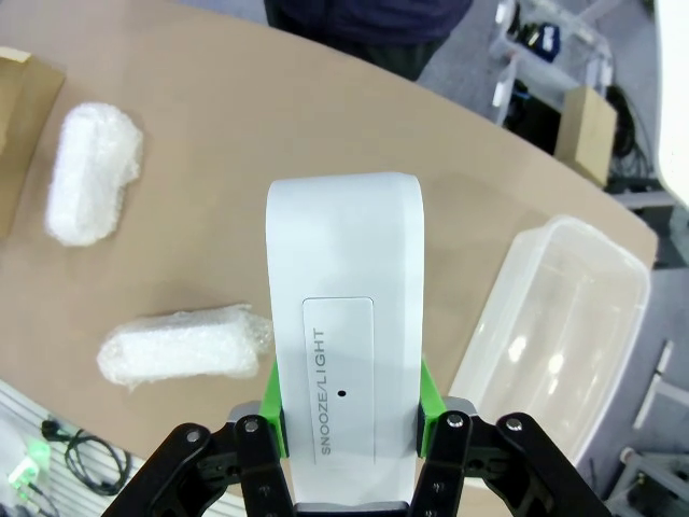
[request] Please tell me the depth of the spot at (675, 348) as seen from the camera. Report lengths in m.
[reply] Close to 1.626 meters.
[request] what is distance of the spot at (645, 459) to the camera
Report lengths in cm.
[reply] Approximately 152.0 centimeters.
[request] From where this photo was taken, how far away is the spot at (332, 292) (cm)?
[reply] Around 10.6 centimeters.
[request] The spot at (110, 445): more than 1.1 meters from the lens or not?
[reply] No
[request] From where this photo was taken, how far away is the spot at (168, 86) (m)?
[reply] Roughly 0.416 meters from the viewpoint.
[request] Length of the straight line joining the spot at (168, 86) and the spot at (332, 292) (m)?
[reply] It's about 0.440 meters.
